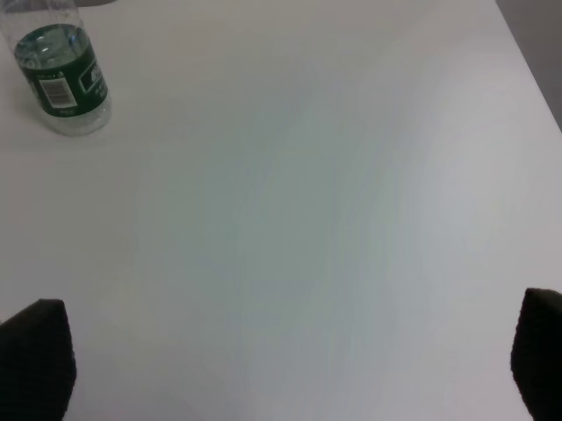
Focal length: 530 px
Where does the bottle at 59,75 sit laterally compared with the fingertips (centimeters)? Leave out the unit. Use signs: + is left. 16.9
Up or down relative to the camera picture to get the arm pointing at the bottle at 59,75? up
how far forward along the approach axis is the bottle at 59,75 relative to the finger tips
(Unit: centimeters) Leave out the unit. 31.3
